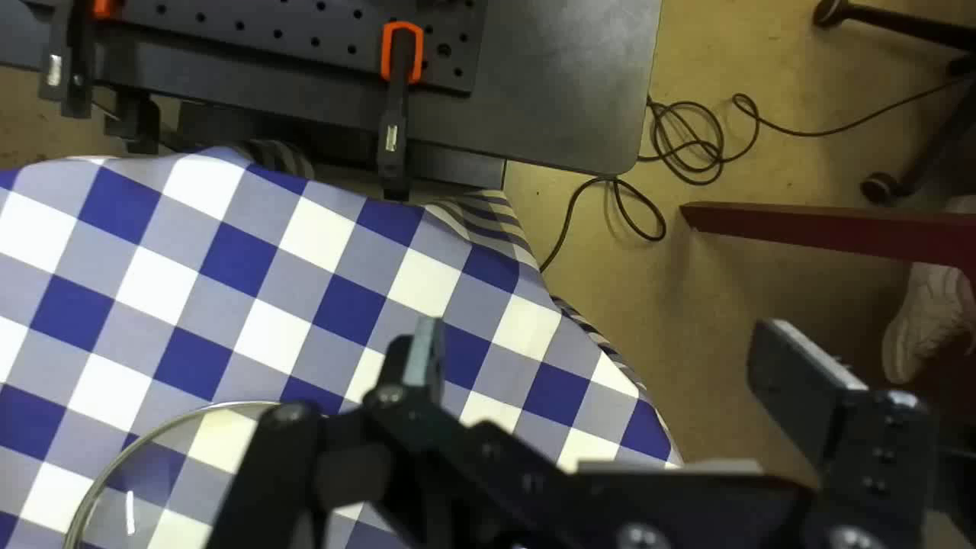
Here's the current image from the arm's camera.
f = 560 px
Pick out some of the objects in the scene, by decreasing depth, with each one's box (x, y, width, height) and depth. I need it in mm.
1. black cable: [540, 75, 432, 196], 1225 mm
2. white shoe: [882, 195, 94, 189], 1143 mm
3. blue checkered tablecloth: [0, 148, 680, 401], 397 mm
4. orange black clamp: [377, 21, 47, 180], 384 mm
5. orange black clamp: [38, 0, 73, 118], 354 mm

